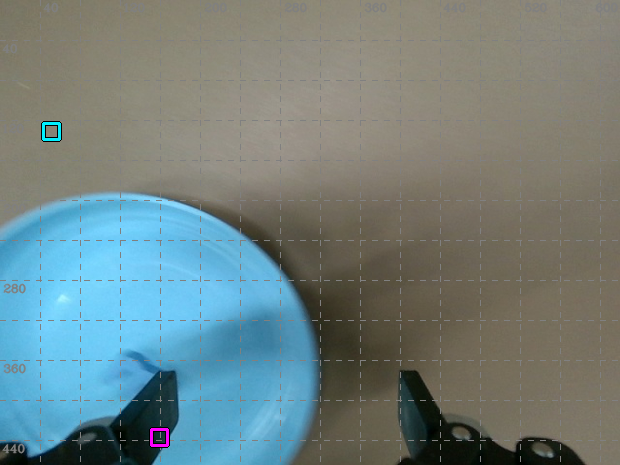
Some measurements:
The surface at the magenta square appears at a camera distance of 132 mm.
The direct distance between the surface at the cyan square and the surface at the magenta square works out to 169 mm.
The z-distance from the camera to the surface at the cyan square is 201 mm.
